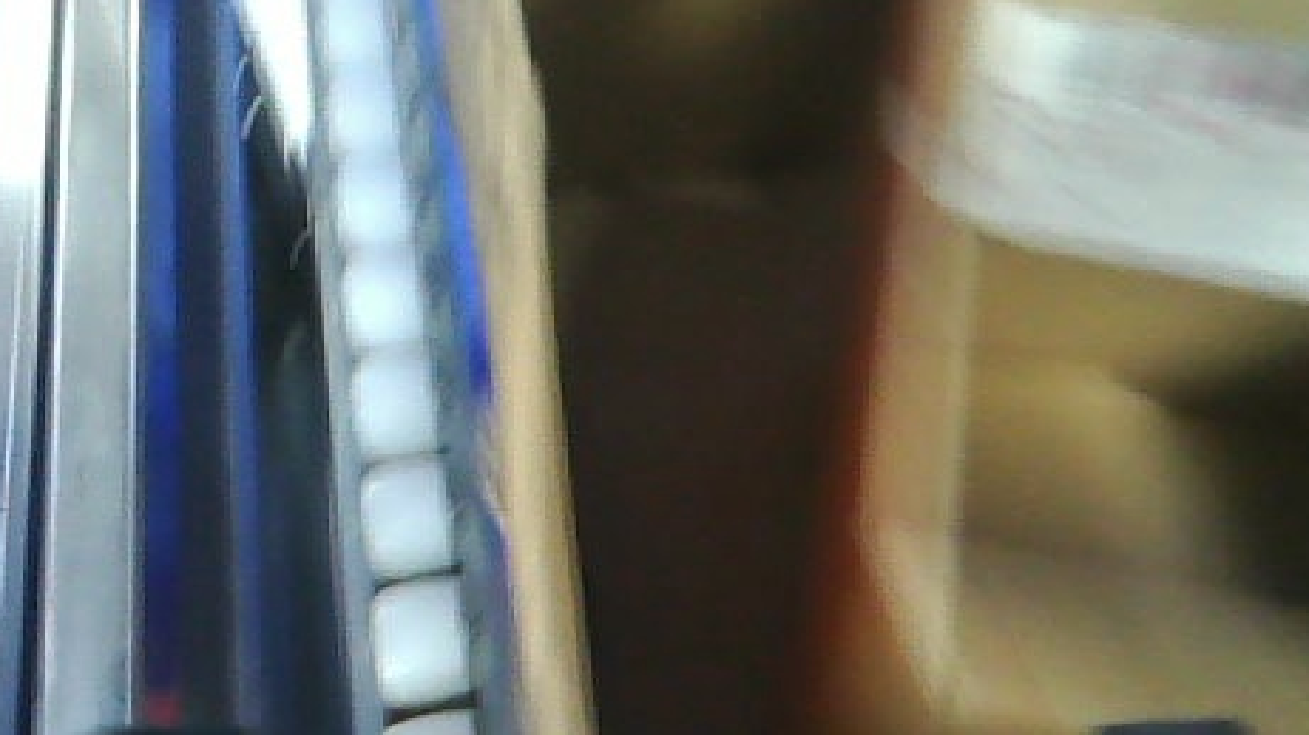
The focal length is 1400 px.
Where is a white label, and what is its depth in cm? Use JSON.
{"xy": [1205, 134], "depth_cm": 22.6}
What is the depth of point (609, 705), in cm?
34.9
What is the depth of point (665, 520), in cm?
37.4
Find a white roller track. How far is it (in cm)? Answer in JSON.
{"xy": [398, 557], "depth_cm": 35.2}
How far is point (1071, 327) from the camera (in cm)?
36.4
